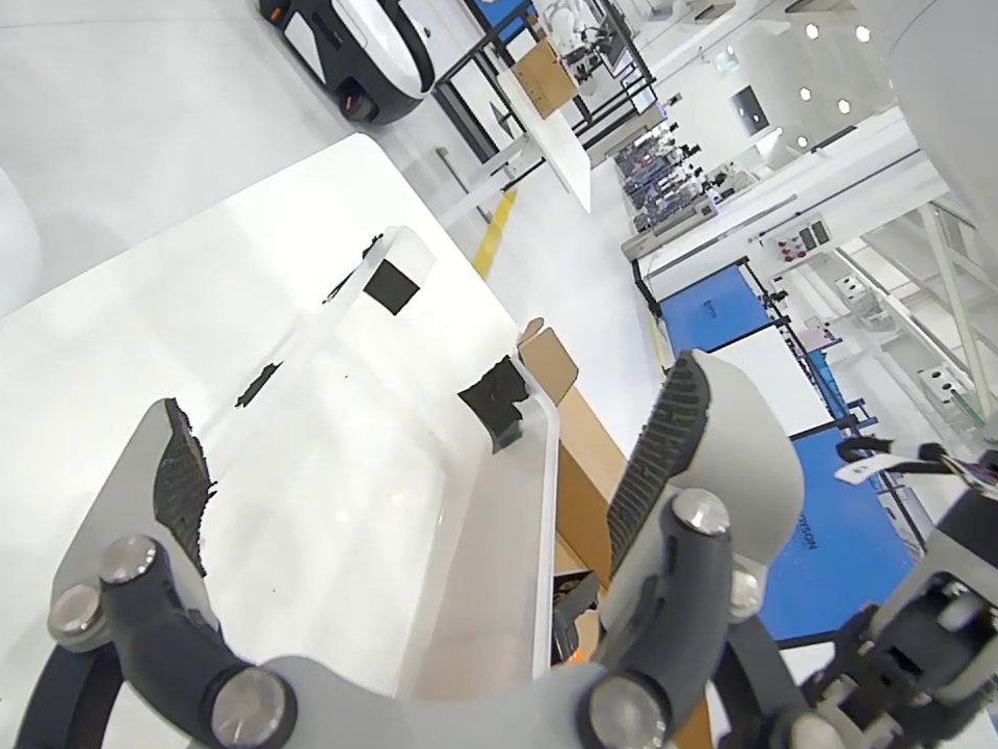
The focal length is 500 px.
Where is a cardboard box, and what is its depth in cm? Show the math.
Location: (539, 72)
Opposite edges: (528, 51), (561, 106)
Apparent size = √((561 − 528)² + (106 − 51)²) = 64 px
True size ≈ 18.7 cm
Depth = focal length × true size ÷ apparent size = 500 × 18.7 ÷ 64 = 146.1 cm
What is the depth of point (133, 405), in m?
0.24
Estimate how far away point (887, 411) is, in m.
4.54
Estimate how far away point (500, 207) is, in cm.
324.6
